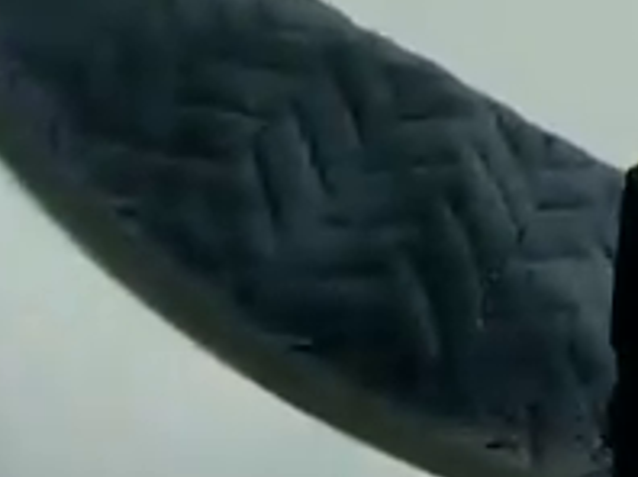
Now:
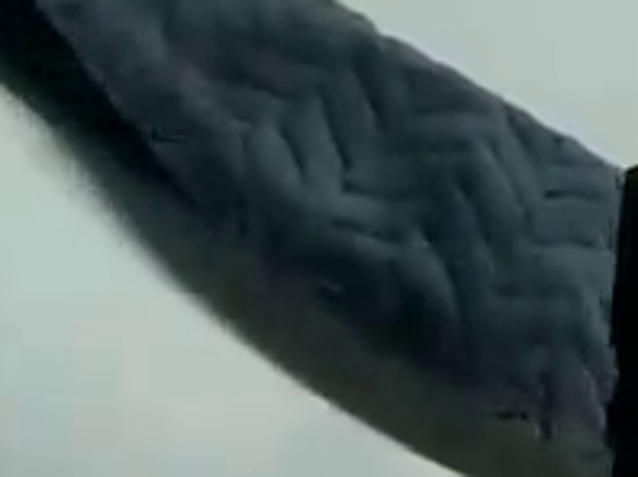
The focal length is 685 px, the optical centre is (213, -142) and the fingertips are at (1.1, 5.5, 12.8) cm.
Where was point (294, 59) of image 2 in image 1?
[266, 65]
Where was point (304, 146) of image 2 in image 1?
[278, 167]
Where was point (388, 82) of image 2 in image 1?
[369, 85]
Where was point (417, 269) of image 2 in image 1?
[401, 301]
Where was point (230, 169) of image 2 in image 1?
[202, 180]
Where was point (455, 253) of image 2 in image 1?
[442, 279]
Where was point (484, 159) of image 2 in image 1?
[473, 169]
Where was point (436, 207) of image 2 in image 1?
[422, 229]
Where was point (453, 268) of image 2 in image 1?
[439, 297]
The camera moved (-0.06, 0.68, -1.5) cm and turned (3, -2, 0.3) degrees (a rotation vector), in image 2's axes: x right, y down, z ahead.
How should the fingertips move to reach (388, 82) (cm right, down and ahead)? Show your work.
Match in image 1: (369, 85)
Lens distortion: noticeable, but triangulation still works here
Corrected for the turn = (369, 85) rotated by (-3, 2, -0.3) degrees = (399, 127)
Shift in y = 127 - 82 = 45 px
Pixels from centre = 127 - (-142) = 269 px
Depth = (focal length · move down - pixels from centre · move ahead) / shift = (685 · 0.68 - 269 · (-1.5)) / 45 = (465.8 - (-403.5)) / 45 = 869.3 / 45 = 19.3 cm
Right of the camera ≈ 5.2 cm
Down from the camera ≈ 6.7 cm
Offset = (right, down, depth) - fingertips = (5.2, 6.7, 19.3) - (1.1, 5.5, 12.8) = (4.1, 1.2, 6.5) cm
Would closing now pinch that exact spot? no
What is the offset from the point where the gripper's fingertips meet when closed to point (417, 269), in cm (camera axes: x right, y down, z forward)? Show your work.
Match in image 1: (401, 301)
Lens distortion: too large to triangulate
Estimated depth ≈ 13.9 cm
Right of the camera ≈ 4.9 cm
Down from the camera ≈ 9.9 cm
Offset = (right, down, depth) - fingertips = (4.9, 9.9, 13.9) - (1.1, 5.5, 12.8) = (3.8, 4.4, 1.1) cm
Would closing now pinch that exact spot? no
